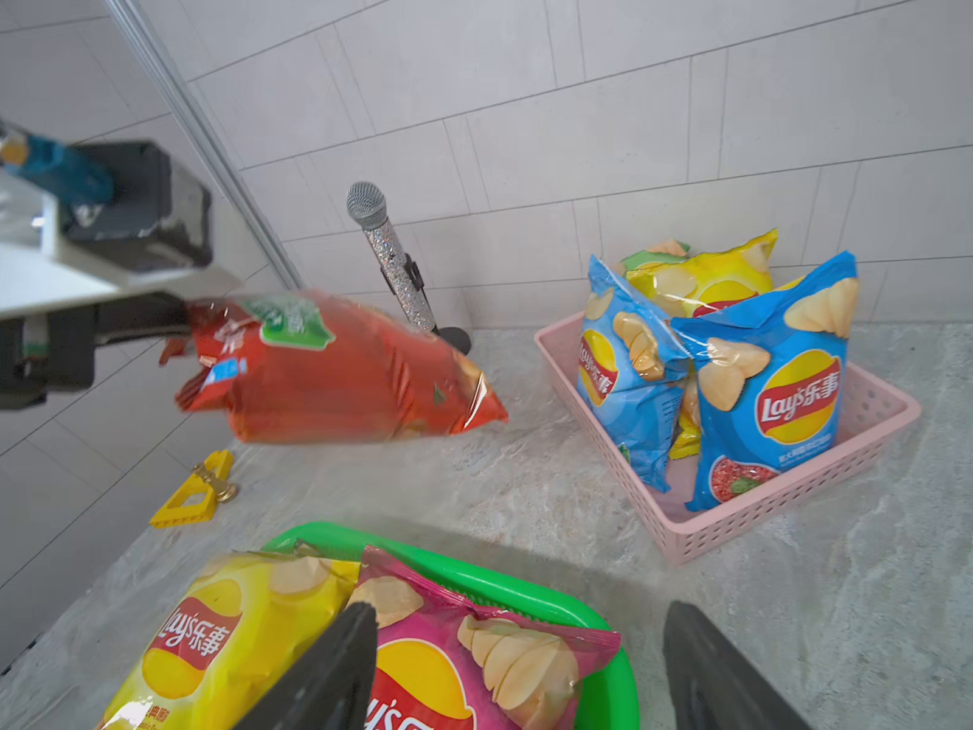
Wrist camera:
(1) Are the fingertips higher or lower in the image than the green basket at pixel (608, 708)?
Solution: The fingertips are higher in the image.
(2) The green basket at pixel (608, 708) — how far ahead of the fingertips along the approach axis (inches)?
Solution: Still 3.7 inches.
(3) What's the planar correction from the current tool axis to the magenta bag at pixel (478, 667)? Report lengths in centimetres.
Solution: The alignment correction needed for the magenta bag at pixel (478, 667) in the tool frame is 2.7 centimetres to the left and 17.1 centimetres down.
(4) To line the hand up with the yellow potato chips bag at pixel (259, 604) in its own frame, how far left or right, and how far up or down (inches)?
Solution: Go 7.3 inches to the left and 6.7 inches down.
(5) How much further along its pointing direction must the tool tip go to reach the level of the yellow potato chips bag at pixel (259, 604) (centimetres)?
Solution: Close to 13.0 centimetres.
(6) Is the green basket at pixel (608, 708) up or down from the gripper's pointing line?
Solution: For pointing at the green basket at pixel (608, 708), the required vertical shift in the tool frame is down.
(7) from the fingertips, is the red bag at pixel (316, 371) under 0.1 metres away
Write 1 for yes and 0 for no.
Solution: 0
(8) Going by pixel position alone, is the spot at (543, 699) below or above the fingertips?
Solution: In the shot, the spot at (543, 699) is below the fingertips.
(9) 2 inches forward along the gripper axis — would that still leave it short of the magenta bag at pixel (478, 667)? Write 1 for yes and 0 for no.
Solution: 1
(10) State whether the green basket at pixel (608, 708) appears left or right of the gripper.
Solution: That's right.
